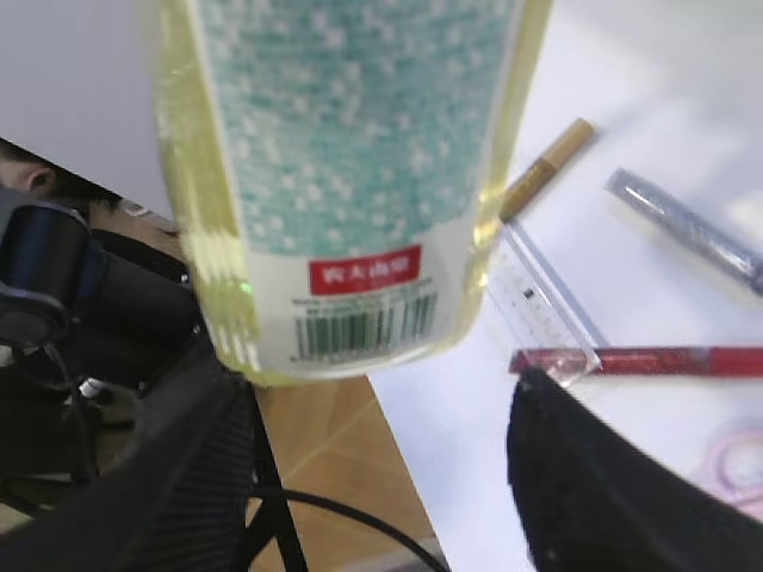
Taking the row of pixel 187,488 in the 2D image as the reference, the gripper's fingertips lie above it.
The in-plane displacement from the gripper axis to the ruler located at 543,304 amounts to 9.9 cm to the right and 8.9 cm down.
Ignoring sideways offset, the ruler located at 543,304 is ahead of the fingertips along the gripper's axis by 19.8 cm.
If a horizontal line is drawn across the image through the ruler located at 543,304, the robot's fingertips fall below it.
